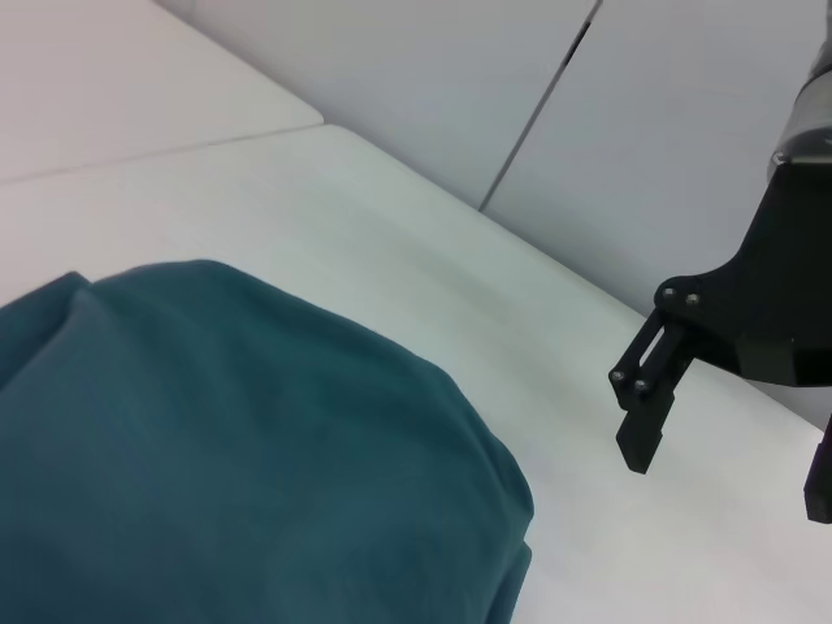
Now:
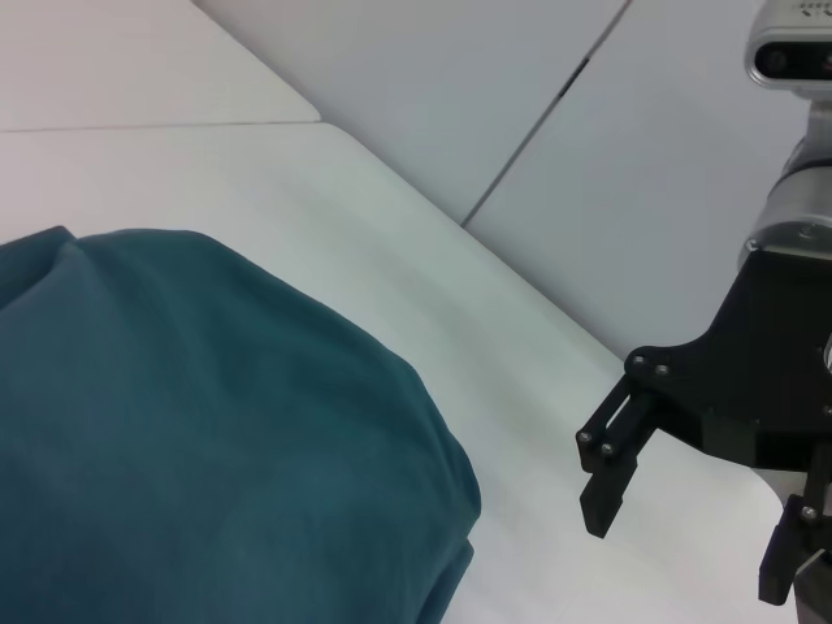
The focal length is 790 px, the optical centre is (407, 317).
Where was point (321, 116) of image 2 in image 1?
[324, 118]
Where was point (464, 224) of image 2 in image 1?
[482, 207]
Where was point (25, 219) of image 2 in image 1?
[37, 268]
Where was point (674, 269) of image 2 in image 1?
[704, 227]
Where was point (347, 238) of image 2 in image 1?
[365, 240]
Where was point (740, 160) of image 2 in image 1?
[759, 105]
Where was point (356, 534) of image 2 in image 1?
[407, 559]
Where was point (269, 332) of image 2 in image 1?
[294, 354]
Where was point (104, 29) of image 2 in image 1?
[96, 61]
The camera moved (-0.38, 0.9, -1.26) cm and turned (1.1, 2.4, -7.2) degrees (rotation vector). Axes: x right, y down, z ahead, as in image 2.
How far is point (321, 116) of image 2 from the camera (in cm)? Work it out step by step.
In image 1: (324, 118)
Lens distortion: small
Corrected for the turn = (324, 118) rotated by (-1.1, -2.4, 7.2) degrees = (316, 122)
Shift in y = 122 - 116 = 6 px, too small to triangulate
Depth: about 85.0 cm
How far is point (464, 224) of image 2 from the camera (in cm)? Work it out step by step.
In image 1: (482, 207)
Lens distortion: small
Corrected for the turn = (482, 207) rotated by (-1.1, -2.4, 7.2) degrees = (461, 231)
Shift in y = 231 - 224 = 7 px, too small to triangulate
Depth: about 82.5 cm
